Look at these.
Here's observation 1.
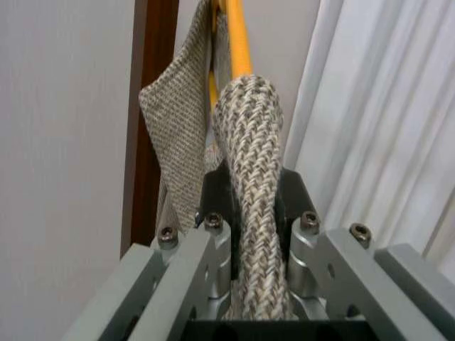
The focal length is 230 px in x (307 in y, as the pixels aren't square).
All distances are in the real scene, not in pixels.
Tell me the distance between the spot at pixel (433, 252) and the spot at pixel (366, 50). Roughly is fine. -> 29 cm
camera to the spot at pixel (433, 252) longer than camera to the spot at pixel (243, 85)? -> Yes
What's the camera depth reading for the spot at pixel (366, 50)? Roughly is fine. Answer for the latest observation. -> 44 cm
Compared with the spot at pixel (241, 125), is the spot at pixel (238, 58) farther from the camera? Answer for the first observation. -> Yes
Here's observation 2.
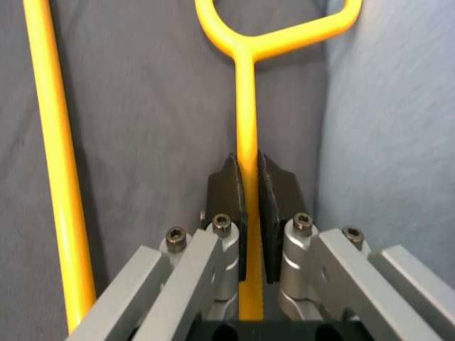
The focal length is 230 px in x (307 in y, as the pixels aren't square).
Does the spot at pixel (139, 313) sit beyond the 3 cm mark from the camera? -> Yes
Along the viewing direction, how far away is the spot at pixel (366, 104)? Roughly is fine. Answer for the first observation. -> 43 cm
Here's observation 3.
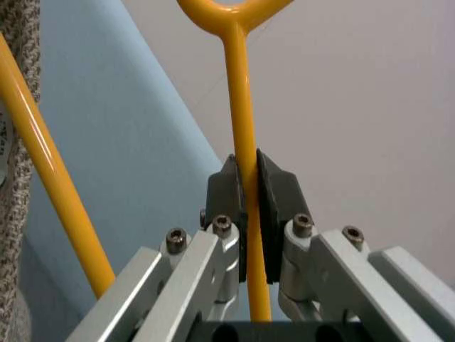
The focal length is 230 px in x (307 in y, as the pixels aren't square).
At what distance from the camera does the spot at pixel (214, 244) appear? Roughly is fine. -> 7 cm
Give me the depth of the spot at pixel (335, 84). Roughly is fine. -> 59 cm
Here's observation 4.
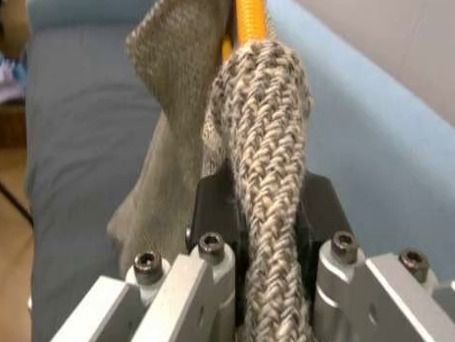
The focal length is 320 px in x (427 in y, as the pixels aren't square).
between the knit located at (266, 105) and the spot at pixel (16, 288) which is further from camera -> The spot at pixel (16, 288)
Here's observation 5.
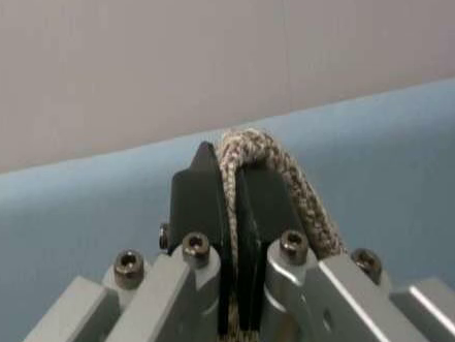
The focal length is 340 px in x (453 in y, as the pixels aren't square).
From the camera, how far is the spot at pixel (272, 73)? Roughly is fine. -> 66 cm
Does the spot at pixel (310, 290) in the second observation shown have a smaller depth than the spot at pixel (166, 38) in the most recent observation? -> Yes
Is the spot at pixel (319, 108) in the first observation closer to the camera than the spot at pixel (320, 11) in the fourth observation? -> Yes
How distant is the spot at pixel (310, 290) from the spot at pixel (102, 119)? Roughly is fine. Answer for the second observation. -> 12 cm
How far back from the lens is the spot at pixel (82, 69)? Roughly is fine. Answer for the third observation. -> 48 cm
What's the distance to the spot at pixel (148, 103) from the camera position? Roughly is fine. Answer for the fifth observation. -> 67 cm
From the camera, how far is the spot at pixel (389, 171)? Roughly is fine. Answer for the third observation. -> 60 cm
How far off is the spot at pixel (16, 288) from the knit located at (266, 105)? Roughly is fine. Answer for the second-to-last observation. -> 117 cm
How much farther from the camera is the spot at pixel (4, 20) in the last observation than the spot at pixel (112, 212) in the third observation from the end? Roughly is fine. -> 11 cm
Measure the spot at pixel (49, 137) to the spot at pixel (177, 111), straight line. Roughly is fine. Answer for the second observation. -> 7 cm
